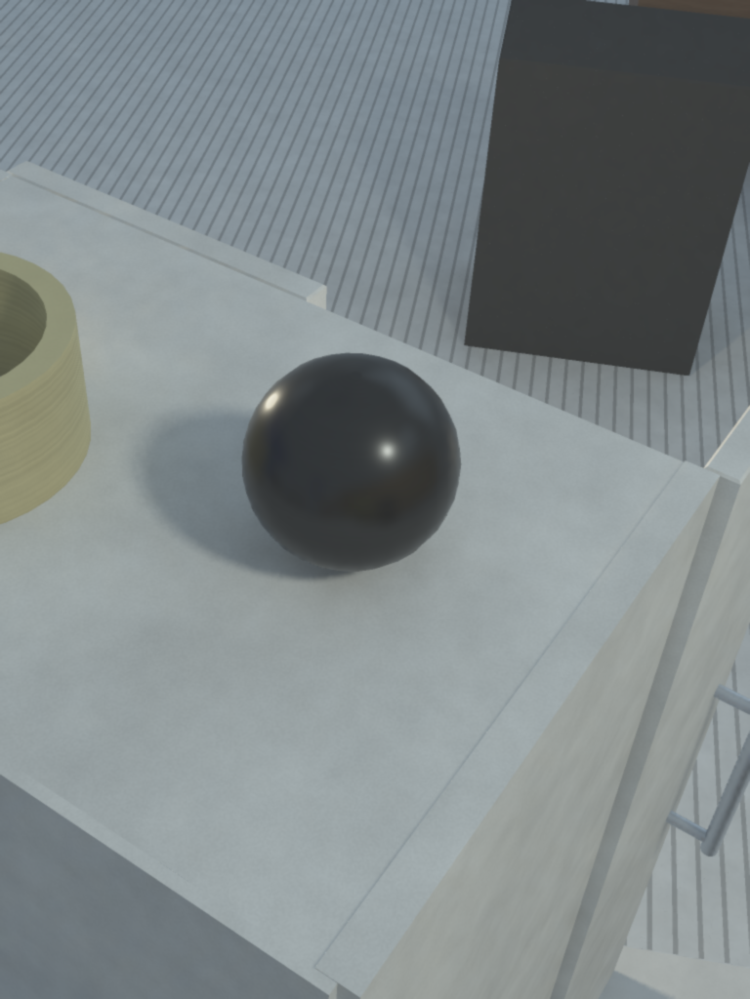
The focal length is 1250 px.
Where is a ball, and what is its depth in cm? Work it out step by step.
Pixel: (351, 461)
Opposite edges: (242, 462), (460, 462)
Span in pixels = 460 - 242 = 218 px
Actual span ≈ 6.4 cm
Depth = focal length * actual span / span in pixels = 1250 * 6.4 / 218 = 36.7 cm
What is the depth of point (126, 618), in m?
0.375
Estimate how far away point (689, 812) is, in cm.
185.7
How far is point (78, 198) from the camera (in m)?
0.549
